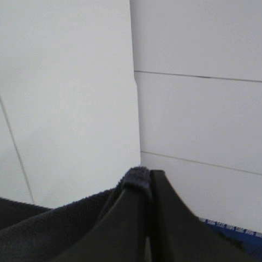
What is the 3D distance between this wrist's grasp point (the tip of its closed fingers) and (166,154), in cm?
107.3

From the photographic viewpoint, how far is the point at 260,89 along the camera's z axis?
2.869 ft

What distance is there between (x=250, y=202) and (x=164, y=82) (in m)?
0.641

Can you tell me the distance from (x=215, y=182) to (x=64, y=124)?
30.56 inches

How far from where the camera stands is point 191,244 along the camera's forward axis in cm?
6.6

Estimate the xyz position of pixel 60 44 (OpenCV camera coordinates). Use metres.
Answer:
(-0.152, -0.188, 0.590)

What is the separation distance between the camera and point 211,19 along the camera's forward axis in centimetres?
81.7

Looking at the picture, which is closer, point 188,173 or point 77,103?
point 77,103

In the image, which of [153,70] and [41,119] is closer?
[41,119]

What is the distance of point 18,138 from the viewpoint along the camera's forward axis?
51.8 cm

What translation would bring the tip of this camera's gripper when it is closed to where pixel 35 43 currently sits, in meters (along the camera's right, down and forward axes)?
(-0.188, -0.192, 0.399)

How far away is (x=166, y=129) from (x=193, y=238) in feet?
3.442

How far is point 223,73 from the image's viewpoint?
89.1 cm

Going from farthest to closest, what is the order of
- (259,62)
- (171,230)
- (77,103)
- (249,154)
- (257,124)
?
(249,154)
(257,124)
(259,62)
(77,103)
(171,230)

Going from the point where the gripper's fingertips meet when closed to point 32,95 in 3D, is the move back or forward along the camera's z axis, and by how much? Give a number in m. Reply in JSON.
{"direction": "forward", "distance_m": 0.412}

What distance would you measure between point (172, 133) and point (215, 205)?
0.414 metres

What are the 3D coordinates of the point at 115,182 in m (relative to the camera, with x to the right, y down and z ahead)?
(-0.053, 0.182, 0.975)

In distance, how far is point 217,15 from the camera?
80.5cm

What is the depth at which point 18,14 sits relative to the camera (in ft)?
1.557

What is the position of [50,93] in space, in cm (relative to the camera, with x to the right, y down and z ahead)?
(-17.1, -8.0, 58.0)

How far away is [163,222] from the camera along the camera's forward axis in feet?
0.257

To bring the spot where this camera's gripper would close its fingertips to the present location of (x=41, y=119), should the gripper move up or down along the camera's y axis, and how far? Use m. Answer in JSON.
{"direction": "up", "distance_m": 0.050}

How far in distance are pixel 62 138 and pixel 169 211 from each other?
585 mm

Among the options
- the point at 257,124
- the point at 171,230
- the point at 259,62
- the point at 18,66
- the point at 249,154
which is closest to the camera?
the point at 171,230

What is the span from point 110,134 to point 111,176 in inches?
5.81

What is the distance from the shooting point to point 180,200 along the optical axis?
0.297ft

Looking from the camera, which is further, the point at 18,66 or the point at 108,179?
the point at 108,179
